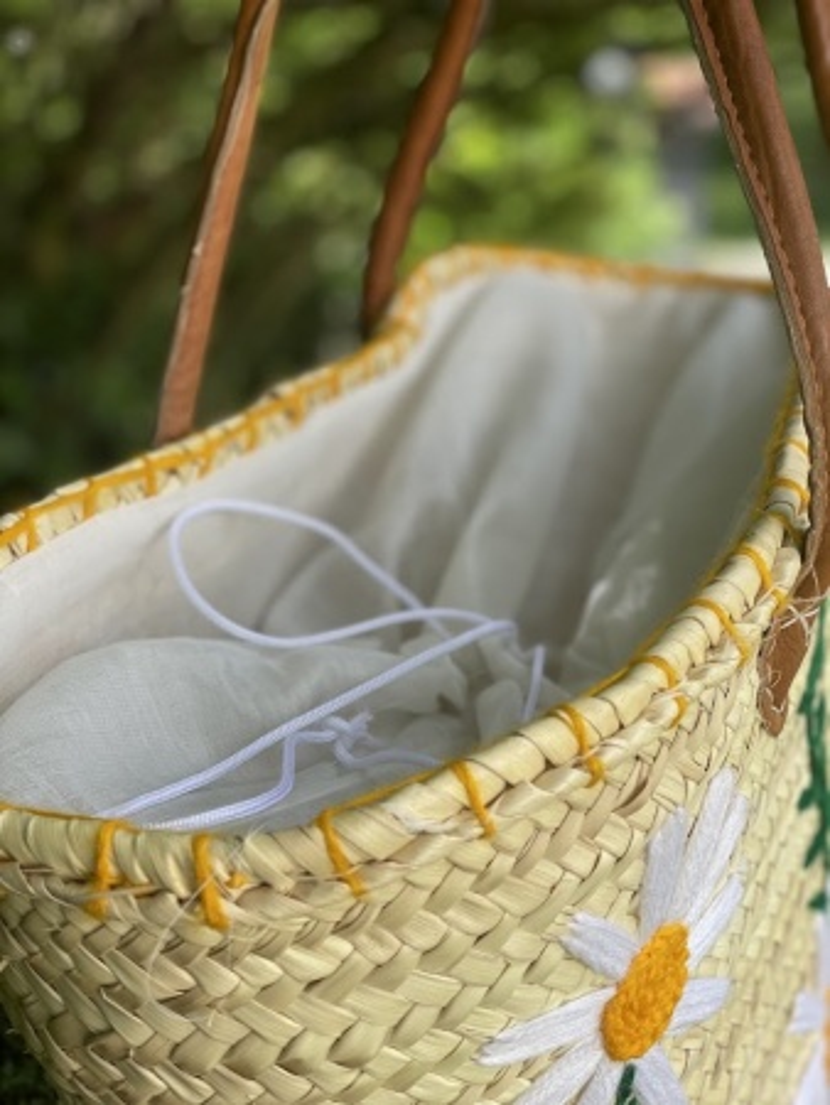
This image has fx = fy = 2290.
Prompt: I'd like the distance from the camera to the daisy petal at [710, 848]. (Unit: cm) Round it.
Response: ~58 cm

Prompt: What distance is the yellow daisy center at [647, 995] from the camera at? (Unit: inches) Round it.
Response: ~23 in

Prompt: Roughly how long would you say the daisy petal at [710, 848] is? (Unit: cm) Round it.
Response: ~4 cm

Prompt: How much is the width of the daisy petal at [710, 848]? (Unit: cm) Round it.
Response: ~1 cm

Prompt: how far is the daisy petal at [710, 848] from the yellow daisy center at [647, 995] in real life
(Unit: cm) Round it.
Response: ~4 cm

